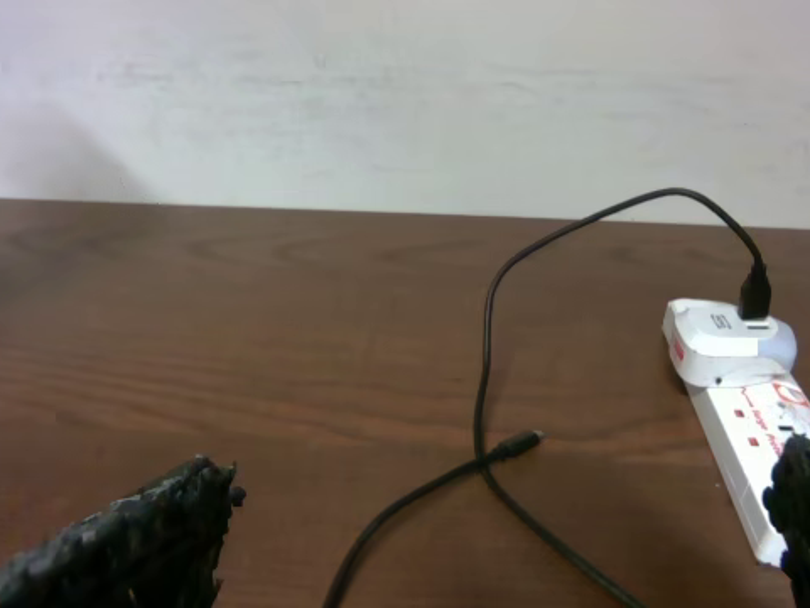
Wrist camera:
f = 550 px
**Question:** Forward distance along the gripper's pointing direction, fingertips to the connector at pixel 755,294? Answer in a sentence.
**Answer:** Along the tool axis, the connector at pixel 755,294 sits beyond the tool tip by 230 mm.

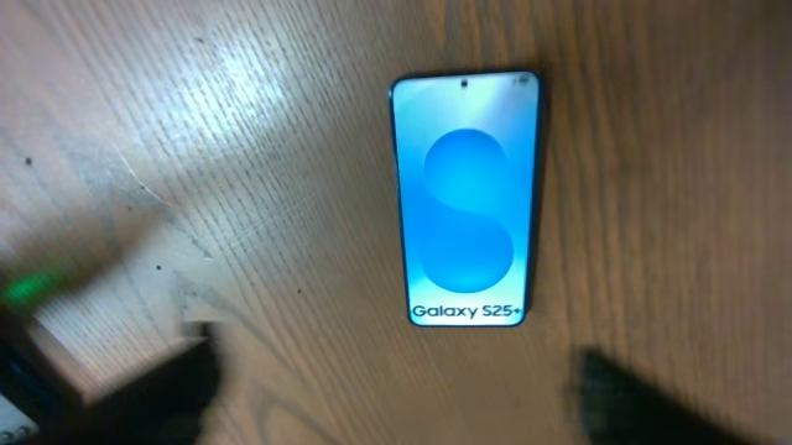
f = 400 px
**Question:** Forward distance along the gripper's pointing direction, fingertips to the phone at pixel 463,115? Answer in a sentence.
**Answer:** Along the tool axis, the phone at pixel 463,115 sits beyond the tool tip by 137 mm.

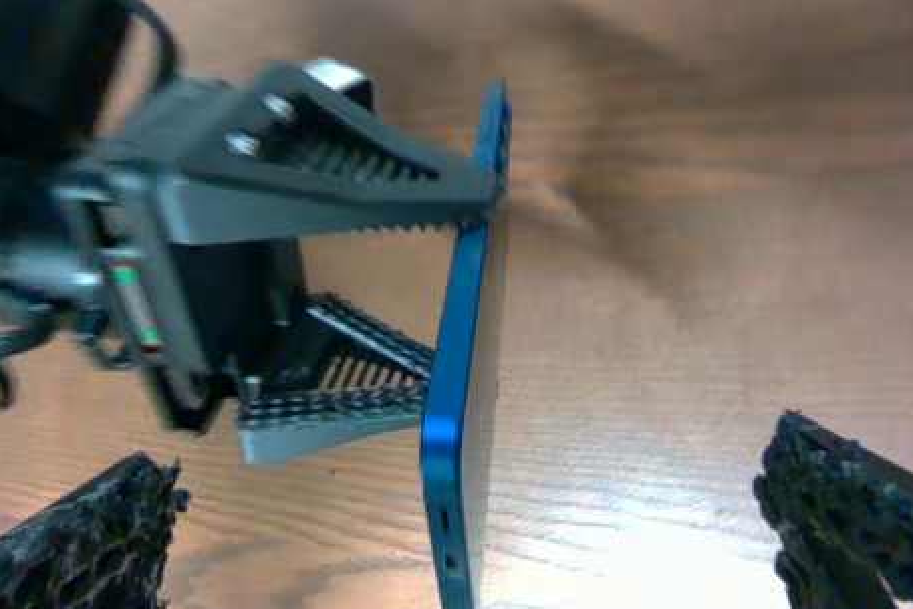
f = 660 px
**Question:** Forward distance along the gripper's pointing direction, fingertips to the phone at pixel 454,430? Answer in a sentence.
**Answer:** Along the tool axis, the phone at pixel 454,430 sits beyond the tool tip by 24 mm.

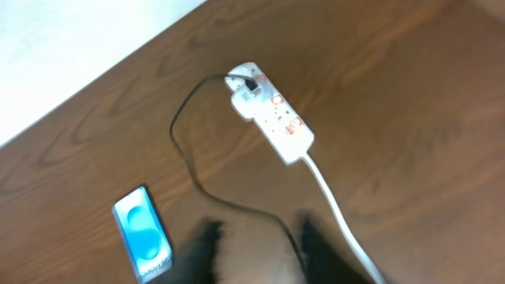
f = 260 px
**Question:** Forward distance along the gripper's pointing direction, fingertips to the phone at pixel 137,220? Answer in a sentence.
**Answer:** Along the tool axis, the phone at pixel 137,220 sits beyond the tool tip by 297 mm.

